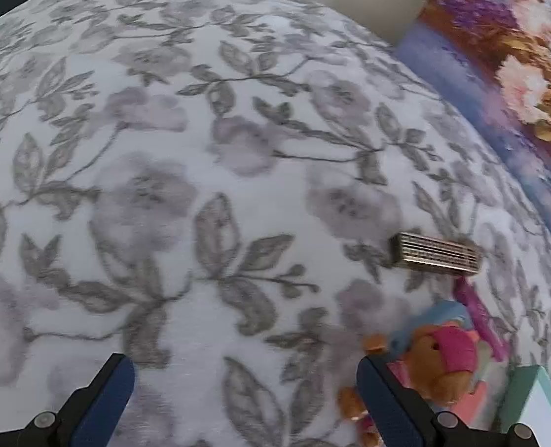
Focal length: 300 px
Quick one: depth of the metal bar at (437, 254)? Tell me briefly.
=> It's roughly 190mm from the lens.
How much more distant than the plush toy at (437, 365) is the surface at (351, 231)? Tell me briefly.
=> Around 77mm deeper.
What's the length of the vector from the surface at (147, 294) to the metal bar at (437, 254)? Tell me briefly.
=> 187mm
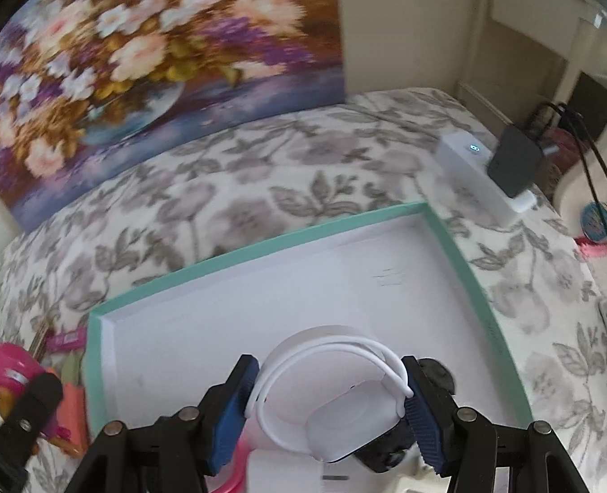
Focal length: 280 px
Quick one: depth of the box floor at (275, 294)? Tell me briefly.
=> It's roughly 200mm from the lens.
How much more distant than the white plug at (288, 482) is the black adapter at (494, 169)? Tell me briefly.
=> Around 98mm deeper.
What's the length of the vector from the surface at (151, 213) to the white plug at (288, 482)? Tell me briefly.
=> 281mm
